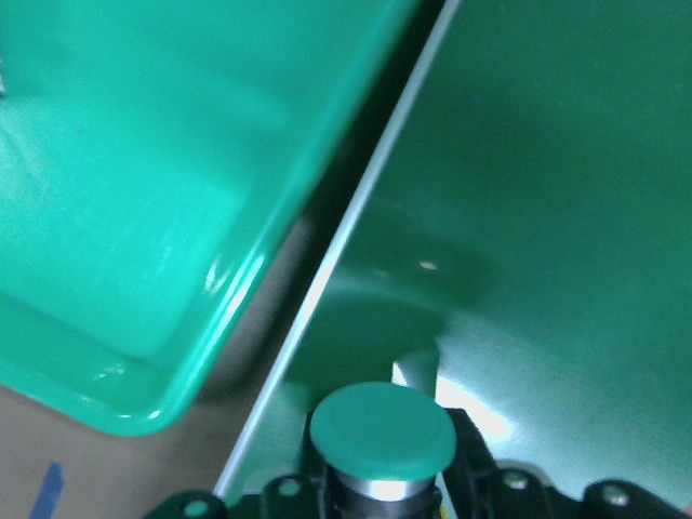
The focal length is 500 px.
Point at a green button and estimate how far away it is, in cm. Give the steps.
Position in the image: (373, 429)
Edges: (310, 428), (454, 433)
Size in the image = √((454 − 310)² + (433 − 428)²) = 144 px
Real size ≈ 3.5 cm
Depth = focal length × real size ÷ size in the image = 500 × 3.5 ÷ 144 = 12.2 cm
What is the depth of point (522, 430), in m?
0.160
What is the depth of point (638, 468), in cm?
16.2
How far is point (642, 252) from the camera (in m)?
0.147
